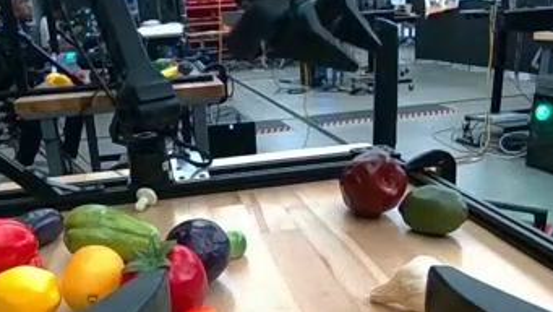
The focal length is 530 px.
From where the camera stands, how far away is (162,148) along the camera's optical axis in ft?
2.422

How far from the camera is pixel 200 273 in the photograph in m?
0.438

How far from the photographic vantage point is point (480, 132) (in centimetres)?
366.8

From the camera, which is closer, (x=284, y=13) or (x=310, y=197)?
(x=284, y=13)

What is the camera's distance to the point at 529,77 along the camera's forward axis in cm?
391.0

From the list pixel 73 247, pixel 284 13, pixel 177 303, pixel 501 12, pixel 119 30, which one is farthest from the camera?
pixel 501 12

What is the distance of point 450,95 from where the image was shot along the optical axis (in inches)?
174.63

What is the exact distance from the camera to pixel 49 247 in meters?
0.609

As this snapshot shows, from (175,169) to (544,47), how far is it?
313.7 centimetres

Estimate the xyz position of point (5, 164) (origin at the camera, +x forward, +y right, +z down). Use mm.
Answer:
(729, -389, 12)

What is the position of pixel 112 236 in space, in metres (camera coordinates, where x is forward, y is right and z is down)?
(0.538, -0.173, 0.084)

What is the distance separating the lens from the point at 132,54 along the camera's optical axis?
2.350 feet

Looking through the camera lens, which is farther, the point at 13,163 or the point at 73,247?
the point at 13,163

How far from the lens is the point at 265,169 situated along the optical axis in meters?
0.851

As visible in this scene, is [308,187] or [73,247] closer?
[73,247]

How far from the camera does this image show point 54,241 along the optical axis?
627 mm

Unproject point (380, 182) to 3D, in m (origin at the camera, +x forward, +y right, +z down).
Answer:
(0.641, 0.123, 0.033)

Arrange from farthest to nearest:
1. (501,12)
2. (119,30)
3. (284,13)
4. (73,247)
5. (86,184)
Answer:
(501,12) → (86,184) → (119,30) → (73,247) → (284,13)

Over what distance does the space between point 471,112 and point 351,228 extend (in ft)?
11.978

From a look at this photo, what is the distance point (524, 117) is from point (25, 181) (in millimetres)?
3465

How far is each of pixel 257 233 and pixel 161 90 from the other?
24.2 cm

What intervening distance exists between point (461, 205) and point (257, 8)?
0.307 meters

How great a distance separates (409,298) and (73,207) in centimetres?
52.6
